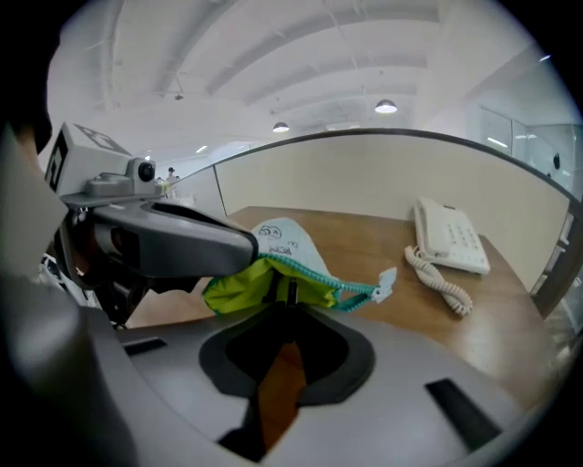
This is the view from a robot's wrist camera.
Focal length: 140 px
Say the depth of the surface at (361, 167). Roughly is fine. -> I'd estimate 37 centimeters.
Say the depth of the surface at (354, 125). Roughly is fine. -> I'd estimate 387 centimeters.
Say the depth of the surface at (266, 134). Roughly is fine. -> I'd estimate 419 centimeters.
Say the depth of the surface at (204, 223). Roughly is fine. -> I'd estimate 8 centimeters.
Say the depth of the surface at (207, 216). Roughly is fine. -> I'd estimate 10 centimeters.
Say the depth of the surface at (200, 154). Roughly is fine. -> I'd estimate 366 centimeters.
